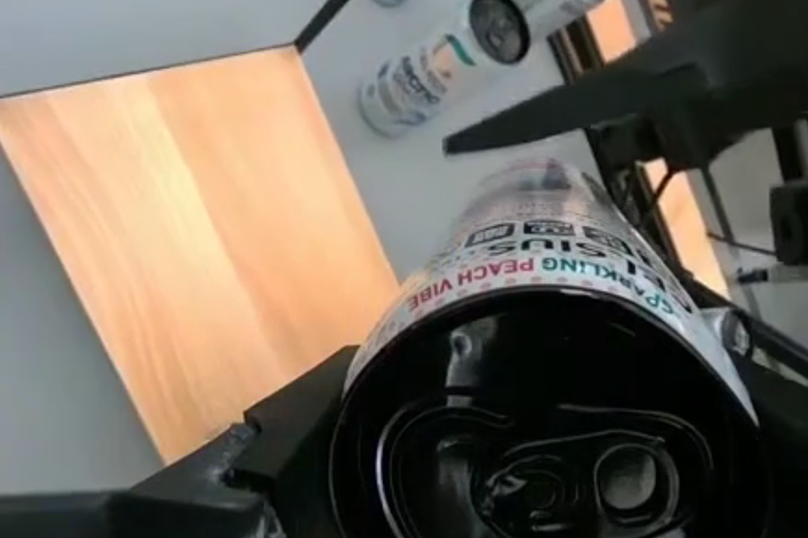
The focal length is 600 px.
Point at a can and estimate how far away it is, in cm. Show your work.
Location: (550, 462)
Endpoints: (346, 380), (738, 380)
Span in pixels = 738 - 346 = 392 px
Real span ~ 5.2 cm
Depth = focal length * real span / span in pixels = 600 * 5.2 / 392 = 8.0 cm
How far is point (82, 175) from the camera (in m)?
0.339
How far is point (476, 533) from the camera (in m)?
0.083
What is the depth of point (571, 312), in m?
0.079
